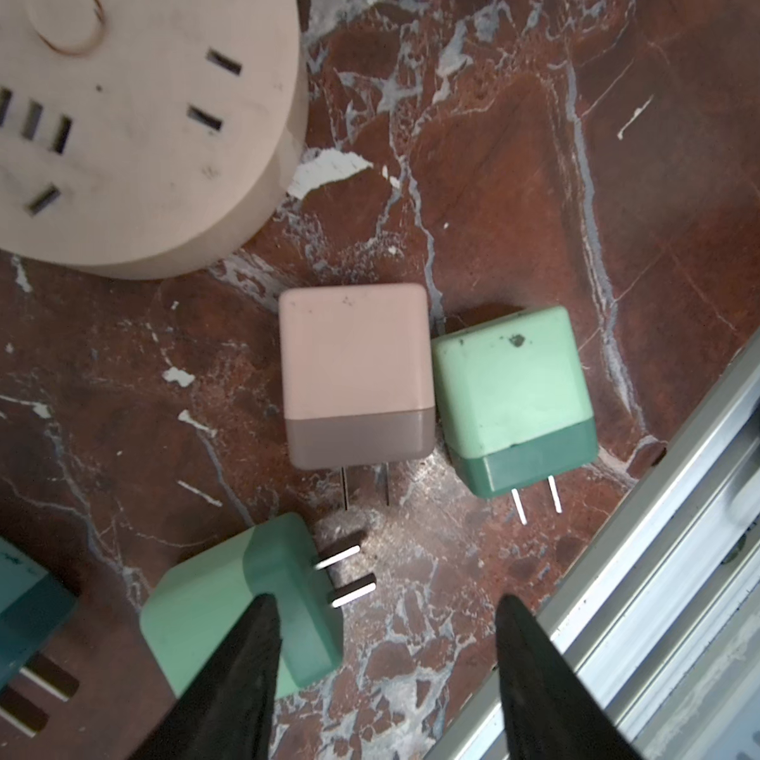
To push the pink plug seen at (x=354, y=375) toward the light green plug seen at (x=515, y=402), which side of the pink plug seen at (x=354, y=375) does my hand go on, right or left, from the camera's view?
left

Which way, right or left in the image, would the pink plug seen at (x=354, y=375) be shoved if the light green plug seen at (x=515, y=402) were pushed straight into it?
left

